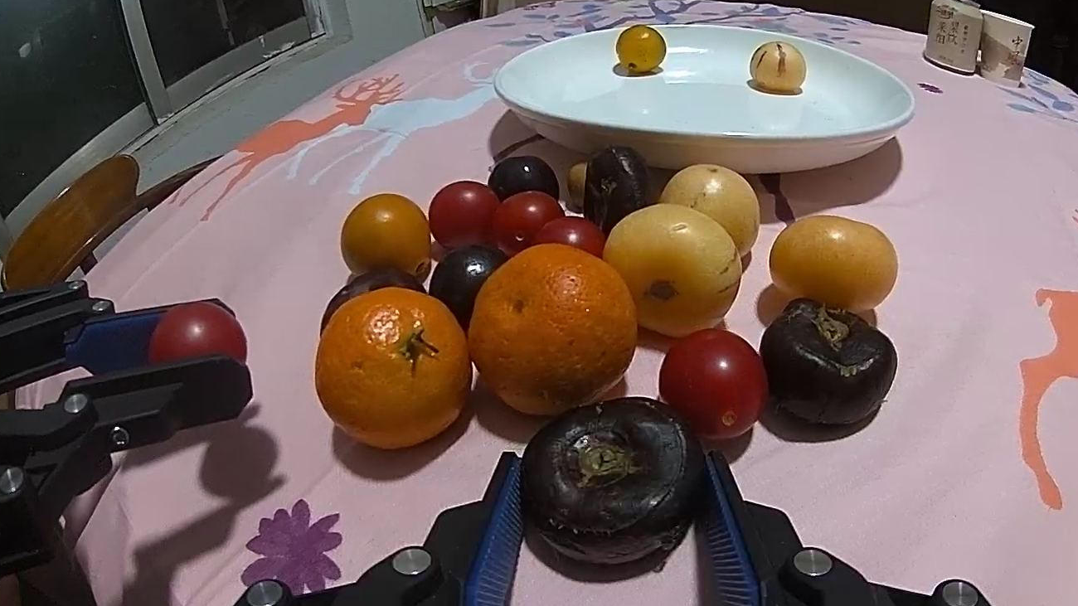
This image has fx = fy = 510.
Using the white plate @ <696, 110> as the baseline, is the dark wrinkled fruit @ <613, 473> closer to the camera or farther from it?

Closer

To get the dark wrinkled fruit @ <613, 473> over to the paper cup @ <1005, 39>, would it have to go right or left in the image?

Right

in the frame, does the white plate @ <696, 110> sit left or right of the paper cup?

Left

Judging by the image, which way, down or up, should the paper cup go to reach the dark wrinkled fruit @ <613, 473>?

Down

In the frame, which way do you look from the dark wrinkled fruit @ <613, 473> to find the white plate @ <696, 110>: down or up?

Up

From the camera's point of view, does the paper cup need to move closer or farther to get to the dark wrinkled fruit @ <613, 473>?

Closer

